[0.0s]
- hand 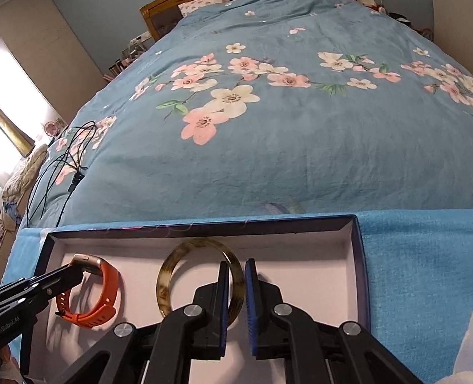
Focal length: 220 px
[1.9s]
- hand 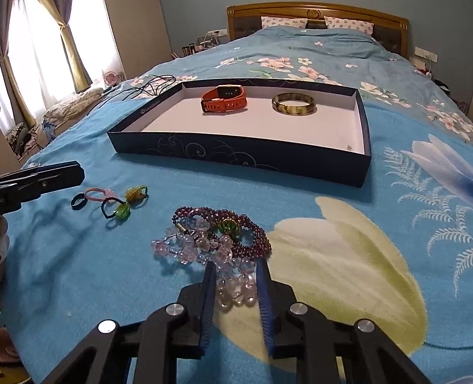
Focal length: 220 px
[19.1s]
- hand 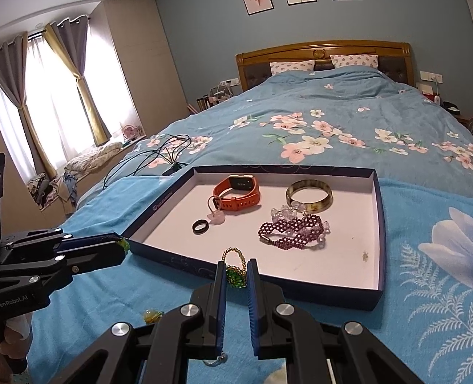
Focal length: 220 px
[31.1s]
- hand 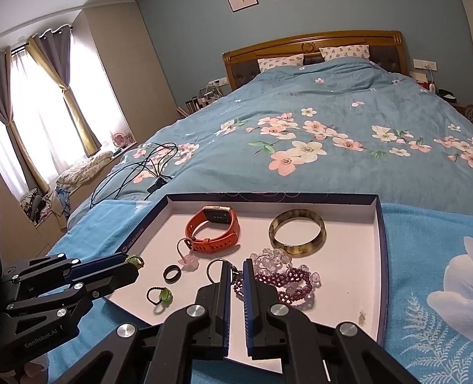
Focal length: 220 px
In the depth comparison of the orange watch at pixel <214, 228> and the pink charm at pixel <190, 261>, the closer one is the pink charm.
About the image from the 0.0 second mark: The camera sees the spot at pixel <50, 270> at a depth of 18.1 cm.
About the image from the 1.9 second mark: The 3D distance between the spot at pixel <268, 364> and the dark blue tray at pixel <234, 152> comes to 16.6 cm.
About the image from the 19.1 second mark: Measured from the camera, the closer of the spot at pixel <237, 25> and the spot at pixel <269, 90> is the spot at pixel <269, 90>.
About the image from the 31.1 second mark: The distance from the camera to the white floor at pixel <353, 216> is 22.3 cm.
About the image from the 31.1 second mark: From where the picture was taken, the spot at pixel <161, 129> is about 130.0 cm away.
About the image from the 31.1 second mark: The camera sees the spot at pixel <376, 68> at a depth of 127.8 cm.
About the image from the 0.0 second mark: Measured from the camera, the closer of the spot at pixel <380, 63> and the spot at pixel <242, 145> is the spot at pixel <242, 145>.
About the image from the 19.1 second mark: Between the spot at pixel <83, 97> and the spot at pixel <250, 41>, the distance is 193.9 cm.
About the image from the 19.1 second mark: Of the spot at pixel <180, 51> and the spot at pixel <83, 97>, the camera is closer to the spot at pixel <83, 97>.
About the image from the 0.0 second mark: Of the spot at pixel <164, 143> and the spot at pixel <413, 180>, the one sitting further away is the spot at pixel <164, 143>.
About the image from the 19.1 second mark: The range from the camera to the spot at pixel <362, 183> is 26.7 cm.
